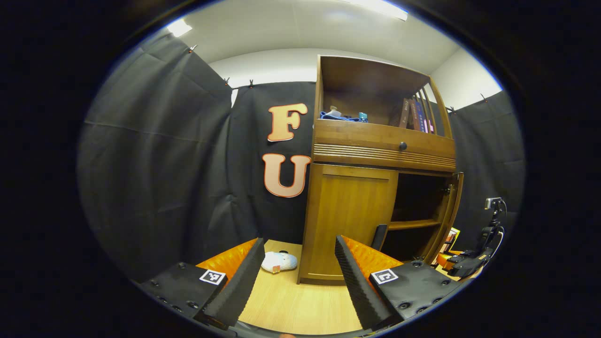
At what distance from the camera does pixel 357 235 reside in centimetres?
33.9

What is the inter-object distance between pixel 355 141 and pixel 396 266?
0.310 metres

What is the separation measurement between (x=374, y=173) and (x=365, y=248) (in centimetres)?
26.6

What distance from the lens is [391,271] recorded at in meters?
0.057

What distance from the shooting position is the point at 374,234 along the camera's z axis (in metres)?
0.325

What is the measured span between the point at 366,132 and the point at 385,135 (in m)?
0.052

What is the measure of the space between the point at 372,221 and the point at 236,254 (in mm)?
341

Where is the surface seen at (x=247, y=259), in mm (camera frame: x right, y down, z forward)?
(-40, 77, 91)

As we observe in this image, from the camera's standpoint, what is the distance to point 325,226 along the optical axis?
349mm

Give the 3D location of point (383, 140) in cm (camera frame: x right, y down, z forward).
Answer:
(20.4, -8.6, 31.6)

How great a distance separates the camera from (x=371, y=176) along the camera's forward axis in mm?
327

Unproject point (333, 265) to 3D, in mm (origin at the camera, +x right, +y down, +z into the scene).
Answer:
(100, 317, 354)

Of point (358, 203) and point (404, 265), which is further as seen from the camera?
point (358, 203)

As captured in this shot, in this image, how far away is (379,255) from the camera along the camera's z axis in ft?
0.280

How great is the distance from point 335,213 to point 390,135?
0.257 m

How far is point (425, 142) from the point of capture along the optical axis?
0.963 feet

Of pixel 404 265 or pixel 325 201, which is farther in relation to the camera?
pixel 325 201

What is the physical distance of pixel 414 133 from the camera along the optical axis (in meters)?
0.300

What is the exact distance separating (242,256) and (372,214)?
1.083 ft

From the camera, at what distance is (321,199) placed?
0.347m

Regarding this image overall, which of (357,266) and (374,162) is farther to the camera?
(374,162)
